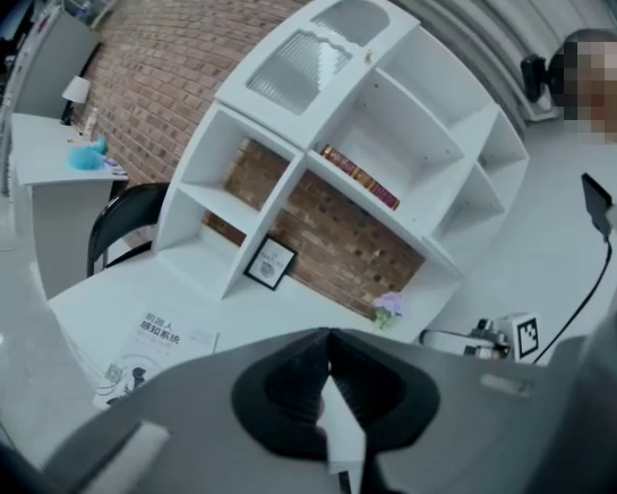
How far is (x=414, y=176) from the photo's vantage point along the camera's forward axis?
2.034 ft

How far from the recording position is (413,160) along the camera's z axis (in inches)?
23.66

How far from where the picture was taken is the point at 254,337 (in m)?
0.47

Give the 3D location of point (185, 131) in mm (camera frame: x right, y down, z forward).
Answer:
(-608, -547, 645)

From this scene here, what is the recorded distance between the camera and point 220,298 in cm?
51.6

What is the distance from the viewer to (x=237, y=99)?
0.34 metres

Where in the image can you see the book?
(155, 341)

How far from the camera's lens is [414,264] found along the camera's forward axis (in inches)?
31.72

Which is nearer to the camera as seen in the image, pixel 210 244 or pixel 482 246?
pixel 482 246

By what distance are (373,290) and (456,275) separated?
426mm

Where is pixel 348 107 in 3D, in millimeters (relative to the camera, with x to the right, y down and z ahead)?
(120, -461, 456)

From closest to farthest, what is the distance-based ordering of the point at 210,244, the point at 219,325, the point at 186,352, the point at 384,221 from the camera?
the point at 186,352, the point at 219,325, the point at 384,221, the point at 210,244

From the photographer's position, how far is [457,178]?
387 millimetres

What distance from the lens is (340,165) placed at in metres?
0.44

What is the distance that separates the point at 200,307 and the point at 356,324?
0.70 metres

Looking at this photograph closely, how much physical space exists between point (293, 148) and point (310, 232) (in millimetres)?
419

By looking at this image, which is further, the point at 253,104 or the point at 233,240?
the point at 233,240

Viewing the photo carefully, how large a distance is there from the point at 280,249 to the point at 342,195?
1.171ft
